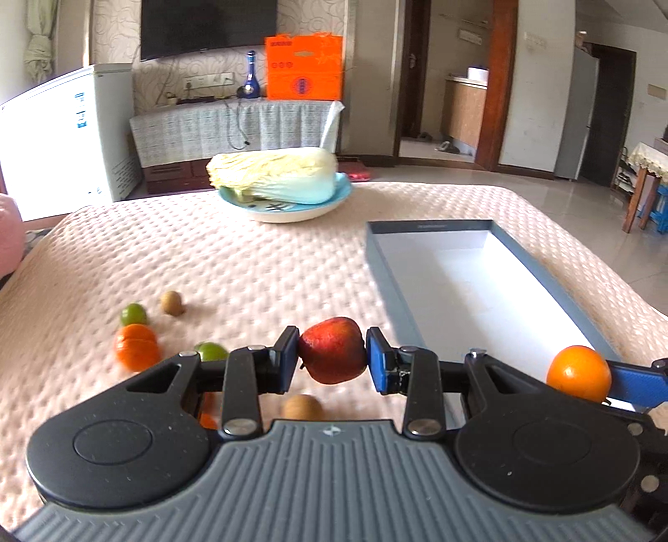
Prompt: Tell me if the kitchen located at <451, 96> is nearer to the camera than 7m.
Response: yes

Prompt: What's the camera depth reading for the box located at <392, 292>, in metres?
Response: 0.26m

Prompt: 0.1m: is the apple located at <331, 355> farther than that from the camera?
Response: yes

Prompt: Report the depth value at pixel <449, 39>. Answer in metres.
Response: 2.69m

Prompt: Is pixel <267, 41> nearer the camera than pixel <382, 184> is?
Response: no

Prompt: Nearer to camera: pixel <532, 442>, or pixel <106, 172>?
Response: pixel <532, 442>

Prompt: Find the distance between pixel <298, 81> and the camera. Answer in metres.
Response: 1.47m

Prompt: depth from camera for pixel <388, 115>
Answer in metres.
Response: 2.02m

